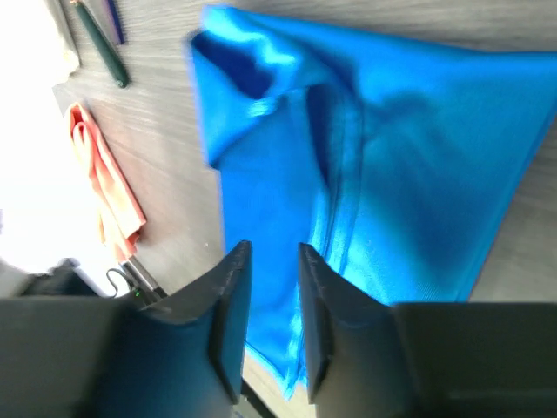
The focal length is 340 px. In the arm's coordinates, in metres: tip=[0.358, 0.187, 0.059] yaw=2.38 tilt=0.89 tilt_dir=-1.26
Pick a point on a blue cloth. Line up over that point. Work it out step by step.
Blue cloth: pixel (379, 150)
Spot straight below the gripper: (316, 227)
Offset right in the picture ~ 0.029 m
Offset up in the picture ~ 0.047 m
Picture right, in the arm's axes = (cos(yaw), sin(yaw)) = (cos(2.38), sin(2.38)) = (-0.724, 0.690)
Picture up, in the arm's axes = (-sin(yaw), cos(yaw)) = (-0.690, -0.724)
Move = offset right * picture right + offset up * picture up = 0.029 * (-0.724, 0.690) + 0.047 * (-0.690, -0.724) = (-0.053, -0.014) m
Goal = tip + move = (0.358, 0.187) + (-0.053, -0.014) = (0.305, 0.173) m
Length of the move = sqrt((-0.053)**2 + (-0.014)**2) = 0.055 m
Lined up before moving (within 0.02 m)? 0.055 >= 0.02, so no
